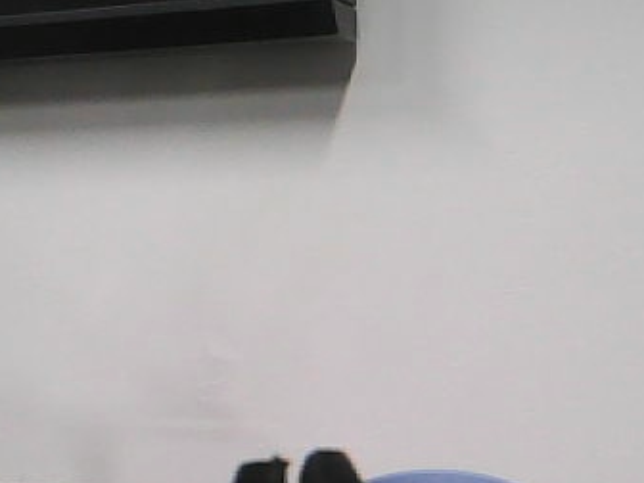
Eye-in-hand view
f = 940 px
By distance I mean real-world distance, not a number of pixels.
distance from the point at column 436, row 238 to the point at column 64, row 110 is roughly 271 mm
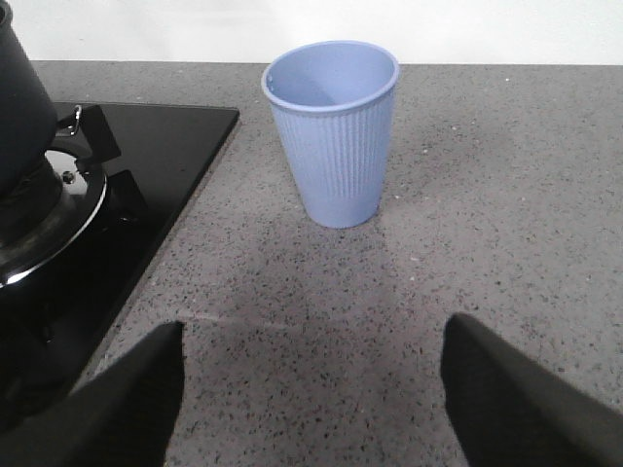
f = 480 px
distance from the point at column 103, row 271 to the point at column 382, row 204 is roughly 203 mm
